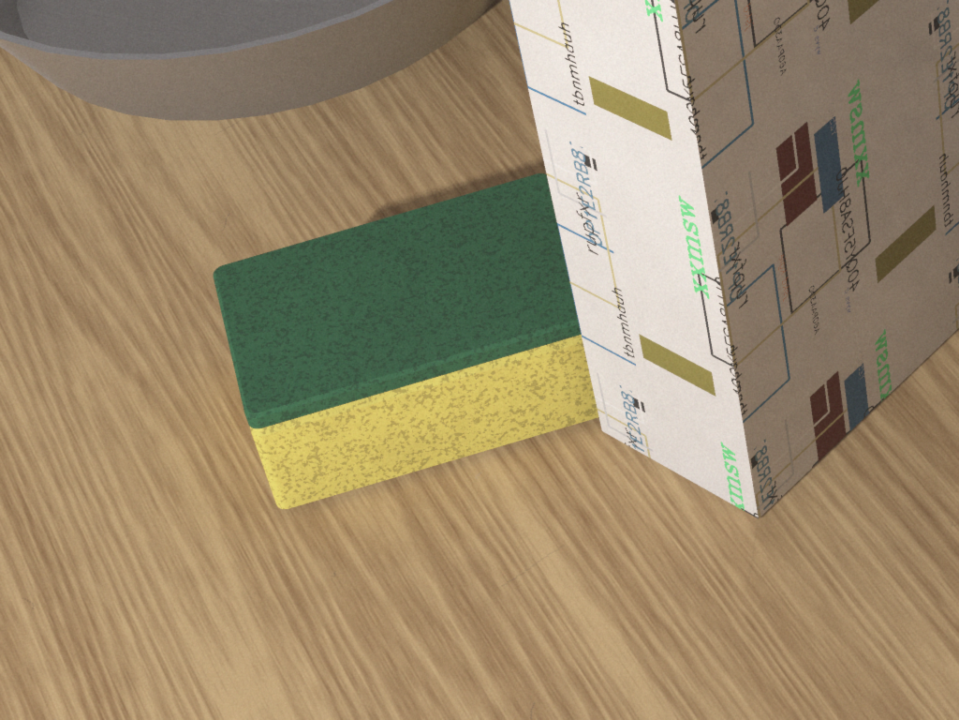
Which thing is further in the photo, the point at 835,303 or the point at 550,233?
the point at 550,233

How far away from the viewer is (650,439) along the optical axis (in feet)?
2.36

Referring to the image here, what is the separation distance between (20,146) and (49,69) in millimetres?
32

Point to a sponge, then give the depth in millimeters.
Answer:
(406, 341), 721 millimeters

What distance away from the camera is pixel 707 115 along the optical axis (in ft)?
2.01

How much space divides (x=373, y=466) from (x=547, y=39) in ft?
0.50

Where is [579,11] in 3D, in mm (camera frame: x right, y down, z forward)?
(23, -81, 615)

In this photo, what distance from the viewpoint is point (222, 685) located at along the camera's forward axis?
2.288ft

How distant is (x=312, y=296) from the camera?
74.1cm

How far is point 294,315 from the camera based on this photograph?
73.7cm

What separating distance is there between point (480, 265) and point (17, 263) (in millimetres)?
179

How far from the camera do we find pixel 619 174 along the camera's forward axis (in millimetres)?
647

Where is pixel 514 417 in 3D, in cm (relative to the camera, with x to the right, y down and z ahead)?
(1.0, 1.6, 73.3)

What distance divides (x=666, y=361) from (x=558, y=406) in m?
0.06

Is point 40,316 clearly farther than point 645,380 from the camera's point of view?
Yes

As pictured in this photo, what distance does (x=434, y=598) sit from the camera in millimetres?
706

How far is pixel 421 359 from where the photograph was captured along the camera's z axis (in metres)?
0.71

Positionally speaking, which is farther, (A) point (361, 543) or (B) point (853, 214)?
(A) point (361, 543)
